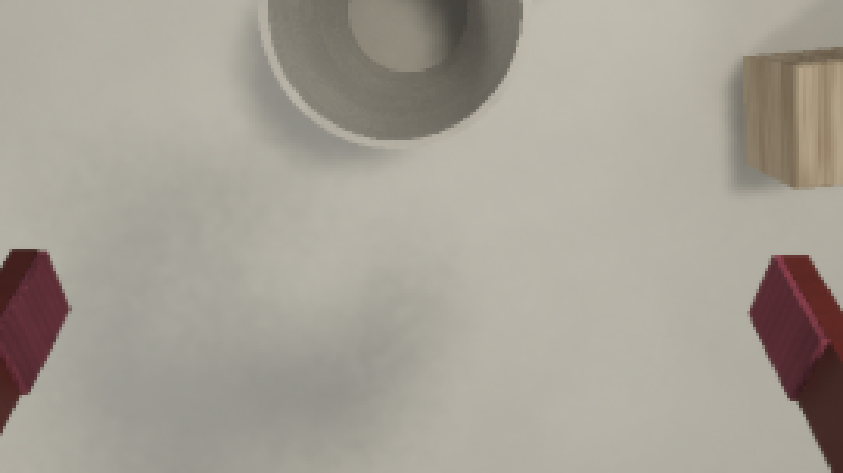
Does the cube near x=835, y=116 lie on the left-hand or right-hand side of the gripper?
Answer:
right
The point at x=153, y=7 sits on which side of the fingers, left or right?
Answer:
left
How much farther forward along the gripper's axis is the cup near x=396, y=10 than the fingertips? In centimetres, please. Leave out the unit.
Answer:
23.7
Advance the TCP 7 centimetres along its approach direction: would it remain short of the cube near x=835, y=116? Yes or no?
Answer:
Yes.
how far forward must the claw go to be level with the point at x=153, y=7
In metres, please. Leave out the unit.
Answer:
0.245
